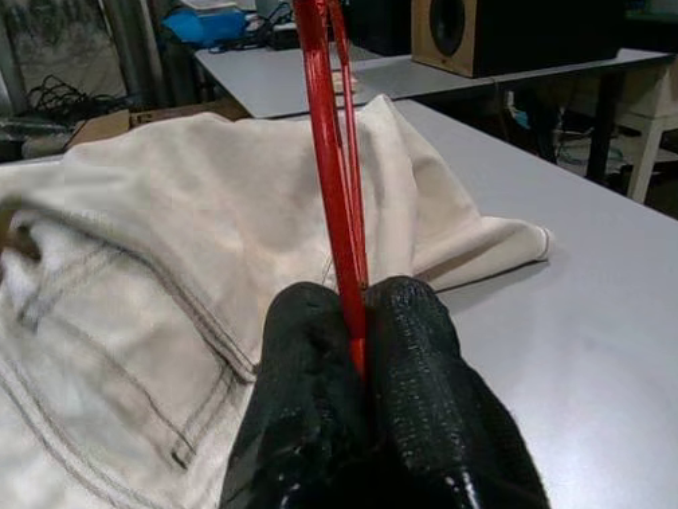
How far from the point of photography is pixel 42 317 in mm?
186

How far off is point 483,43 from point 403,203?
61.8 cm

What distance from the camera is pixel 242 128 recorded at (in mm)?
284

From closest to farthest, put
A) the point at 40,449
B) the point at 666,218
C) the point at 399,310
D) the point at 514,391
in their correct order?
the point at 399,310 → the point at 40,449 → the point at 514,391 → the point at 666,218

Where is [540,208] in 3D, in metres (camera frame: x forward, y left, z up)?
(0.405, -0.148, 0.033)

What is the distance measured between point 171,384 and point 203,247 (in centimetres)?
6.7

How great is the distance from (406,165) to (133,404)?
174mm

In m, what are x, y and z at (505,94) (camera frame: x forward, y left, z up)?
(0.818, -0.246, 0.236)

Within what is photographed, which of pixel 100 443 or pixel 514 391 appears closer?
pixel 100 443

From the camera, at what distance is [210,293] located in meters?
0.221

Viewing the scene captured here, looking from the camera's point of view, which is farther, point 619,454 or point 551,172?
point 551,172

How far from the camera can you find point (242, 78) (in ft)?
3.090

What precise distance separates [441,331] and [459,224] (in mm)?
251

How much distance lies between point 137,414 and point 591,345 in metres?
0.209

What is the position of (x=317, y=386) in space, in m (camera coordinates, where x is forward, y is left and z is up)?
(0.064, 0.003, -0.016)

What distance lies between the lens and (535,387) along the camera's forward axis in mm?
243

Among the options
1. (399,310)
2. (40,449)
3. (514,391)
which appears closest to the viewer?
(399,310)

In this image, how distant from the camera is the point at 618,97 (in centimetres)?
90.9

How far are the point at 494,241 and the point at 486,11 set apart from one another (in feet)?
1.882

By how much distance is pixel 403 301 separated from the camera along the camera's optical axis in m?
0.083

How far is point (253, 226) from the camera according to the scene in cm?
26.4

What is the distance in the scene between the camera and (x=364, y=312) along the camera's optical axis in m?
0.088

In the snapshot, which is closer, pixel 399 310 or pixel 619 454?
pixel 399 310
